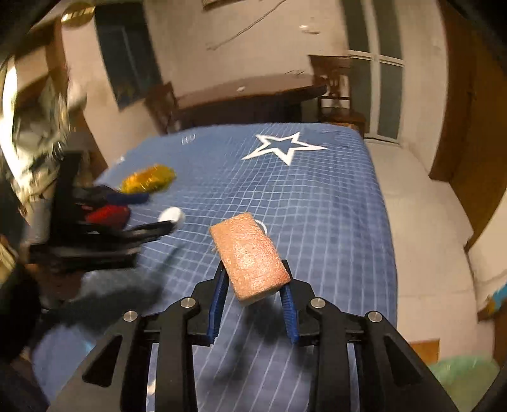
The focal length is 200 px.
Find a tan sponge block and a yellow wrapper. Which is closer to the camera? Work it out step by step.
Tan sponge block: pixel (254, 266), depth ≈ 9.7 cm
Yellow wrapper: pixel (155, 177), depth ≈ 30.7 cm
Compare the depths: 9.7 < 30.7
Closer to the camera: tan sponge block
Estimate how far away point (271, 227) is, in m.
0.207
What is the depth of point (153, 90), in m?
1.421
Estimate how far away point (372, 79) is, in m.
1.358
